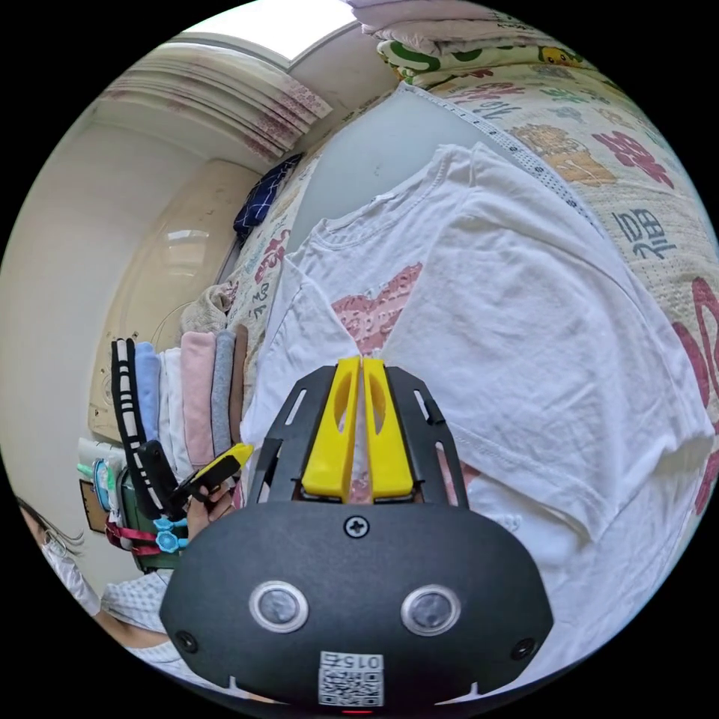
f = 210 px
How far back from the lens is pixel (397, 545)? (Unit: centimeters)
~4.0 centimeters

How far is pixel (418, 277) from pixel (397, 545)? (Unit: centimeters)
~22.6 centimeters

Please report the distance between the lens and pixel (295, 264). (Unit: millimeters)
~425 millimeters

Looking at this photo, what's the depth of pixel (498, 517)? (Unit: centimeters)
~11.2 centimeters

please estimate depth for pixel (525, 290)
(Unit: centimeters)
~13.6 centimeters

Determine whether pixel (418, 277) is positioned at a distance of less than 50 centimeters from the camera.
yes

